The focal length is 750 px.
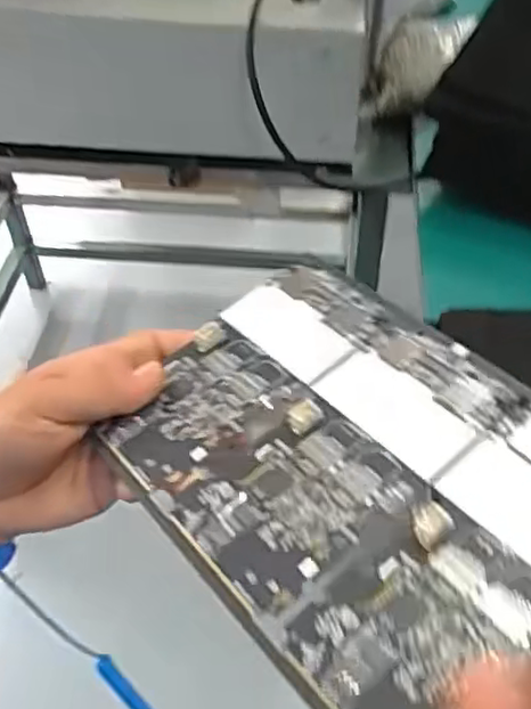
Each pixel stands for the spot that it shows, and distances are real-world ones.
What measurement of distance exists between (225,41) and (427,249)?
0.241 m

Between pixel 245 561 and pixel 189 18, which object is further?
pixel 189 18

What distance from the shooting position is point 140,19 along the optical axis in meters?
0.597

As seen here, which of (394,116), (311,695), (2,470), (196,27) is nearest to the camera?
(311,695)

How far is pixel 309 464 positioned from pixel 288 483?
11 mm

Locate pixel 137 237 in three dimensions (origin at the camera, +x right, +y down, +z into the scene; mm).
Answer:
(-253, -233, 1491)

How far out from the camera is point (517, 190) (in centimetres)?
60.4

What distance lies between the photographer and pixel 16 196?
1.443m

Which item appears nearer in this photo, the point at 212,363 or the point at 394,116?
the point at 212,363

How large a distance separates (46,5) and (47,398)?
44.7 centimetres

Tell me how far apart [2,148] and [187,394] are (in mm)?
483

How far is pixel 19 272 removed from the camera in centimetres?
155.3

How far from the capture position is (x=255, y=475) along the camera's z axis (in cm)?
29.6

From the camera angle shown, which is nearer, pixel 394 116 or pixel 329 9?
pixel 329 9

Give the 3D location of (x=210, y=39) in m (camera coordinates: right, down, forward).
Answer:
(-0.044, -0.253, 0.593)

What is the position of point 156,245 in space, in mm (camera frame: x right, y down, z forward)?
(-216, -218, 1499)

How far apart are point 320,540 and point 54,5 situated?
0.537 metres

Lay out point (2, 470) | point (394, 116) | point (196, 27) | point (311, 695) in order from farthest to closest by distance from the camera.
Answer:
point (394, 116) > point (196, 27) > point (2, 470) > point (311, 695)

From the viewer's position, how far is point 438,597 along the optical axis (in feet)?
0.807

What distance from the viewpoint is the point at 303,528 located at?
0.274 m

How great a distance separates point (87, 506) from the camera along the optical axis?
0.340 meters

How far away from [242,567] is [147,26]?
0.483 metres

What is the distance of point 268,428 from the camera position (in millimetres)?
310
